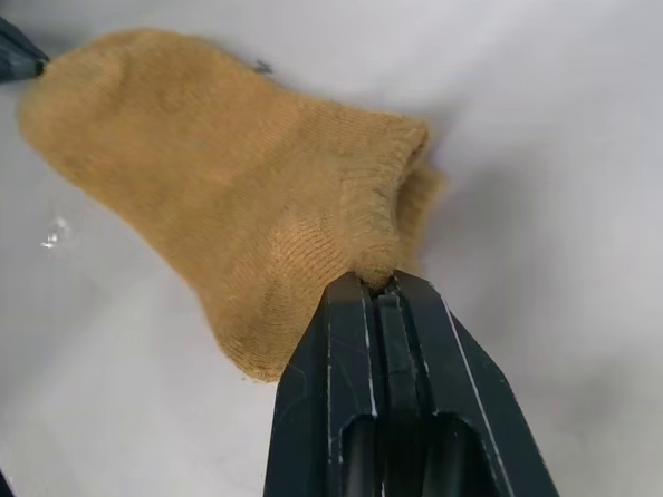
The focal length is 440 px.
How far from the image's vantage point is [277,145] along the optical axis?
0.157m

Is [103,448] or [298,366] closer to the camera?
[298,366]

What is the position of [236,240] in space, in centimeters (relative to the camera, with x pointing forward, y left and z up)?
(14.5, 3.1, 0.3)

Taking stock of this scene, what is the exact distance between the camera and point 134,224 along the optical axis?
164mm

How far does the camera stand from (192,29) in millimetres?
196

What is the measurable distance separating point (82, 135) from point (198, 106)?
0.144 feet

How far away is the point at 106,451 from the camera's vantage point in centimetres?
15.8

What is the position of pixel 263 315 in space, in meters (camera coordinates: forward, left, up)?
(0.115, 0.018, -0.018)

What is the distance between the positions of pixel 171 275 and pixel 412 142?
0.351 feet

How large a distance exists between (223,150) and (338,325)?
0.373ft

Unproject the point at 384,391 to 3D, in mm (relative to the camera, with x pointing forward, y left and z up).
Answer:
(62, -7, -20)

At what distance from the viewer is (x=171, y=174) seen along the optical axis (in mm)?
164

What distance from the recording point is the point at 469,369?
0.064 m

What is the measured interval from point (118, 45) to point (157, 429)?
14.5 cm

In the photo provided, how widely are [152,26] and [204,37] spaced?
0.027 m

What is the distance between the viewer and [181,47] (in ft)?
0.556

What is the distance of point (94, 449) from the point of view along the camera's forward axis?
159mm

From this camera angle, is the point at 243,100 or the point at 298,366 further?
the point at 243,100

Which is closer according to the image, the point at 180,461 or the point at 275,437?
the point at 275,437

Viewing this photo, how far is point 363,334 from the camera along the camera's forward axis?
0.068 meters

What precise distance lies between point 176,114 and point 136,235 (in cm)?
5.3
